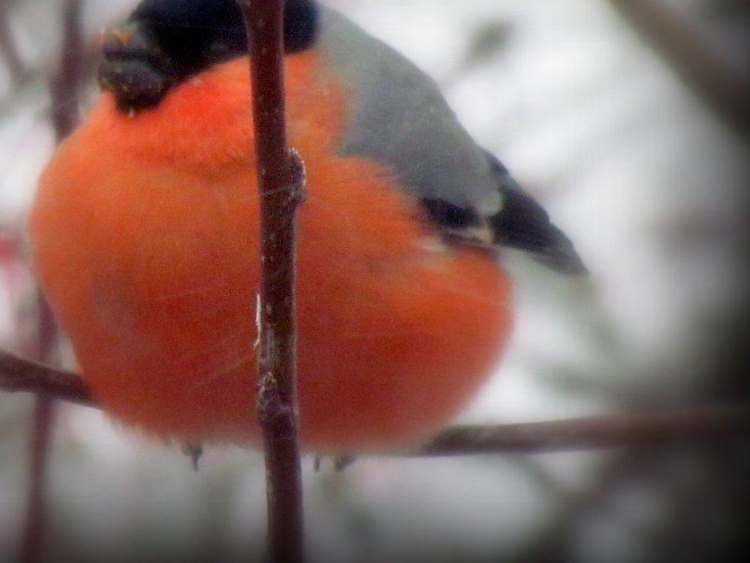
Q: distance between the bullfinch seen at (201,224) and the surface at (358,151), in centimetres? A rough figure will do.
4cm
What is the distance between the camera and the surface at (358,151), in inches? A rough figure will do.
11in
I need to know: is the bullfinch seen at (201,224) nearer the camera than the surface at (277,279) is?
nope
